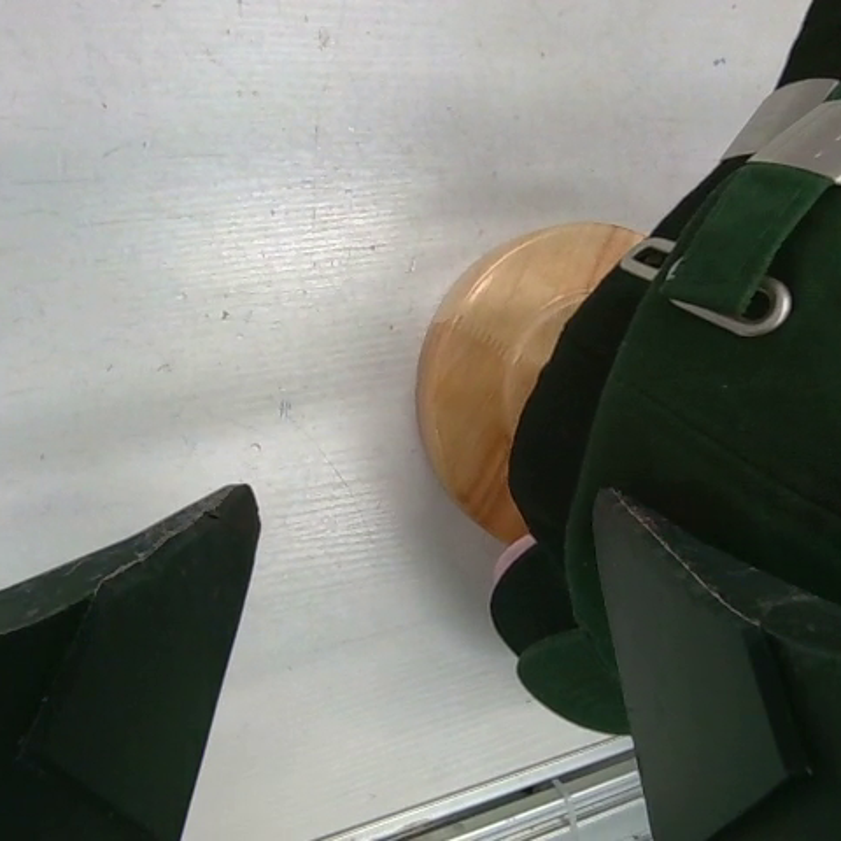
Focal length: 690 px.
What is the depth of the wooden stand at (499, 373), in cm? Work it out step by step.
True size: about 12.4 cm
Opposite edges: (451, 494), (558, 227)
Size in the image = sqrt((558 - 451)^2 + (494 - 227)^2) = 288 px
Depth = focal length * true size / size in the image = 690 * 12.4 / 288 = 29.7 cm
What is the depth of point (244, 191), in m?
0.27
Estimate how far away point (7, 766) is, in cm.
6.8
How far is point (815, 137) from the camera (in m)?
0.12
